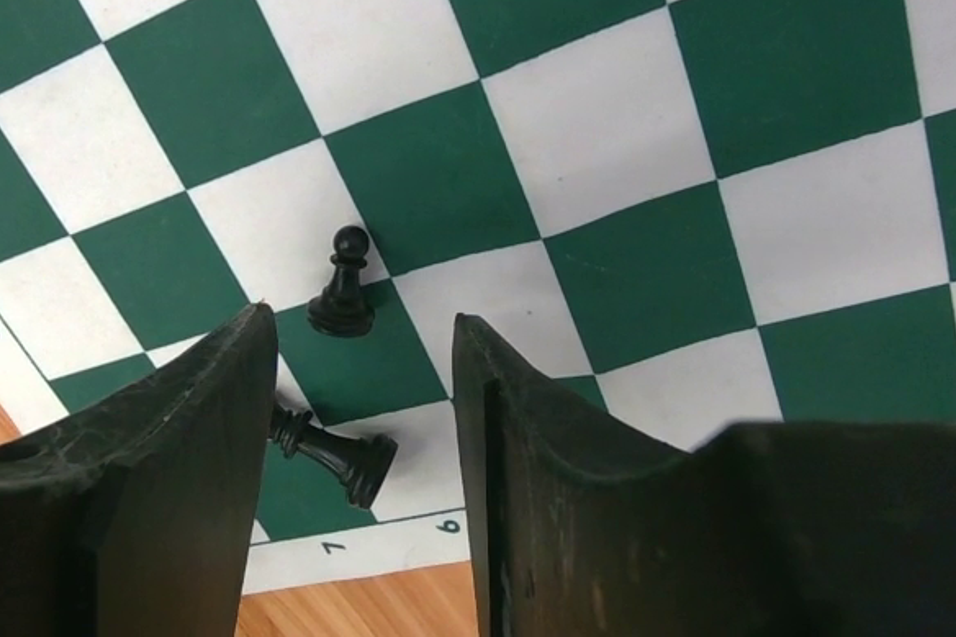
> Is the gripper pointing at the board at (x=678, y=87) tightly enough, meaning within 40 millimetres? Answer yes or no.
No
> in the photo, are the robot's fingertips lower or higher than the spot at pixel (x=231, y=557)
Higher
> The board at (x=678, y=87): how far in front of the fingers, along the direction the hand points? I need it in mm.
28 millimetres
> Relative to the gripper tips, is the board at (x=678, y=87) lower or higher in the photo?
Higher
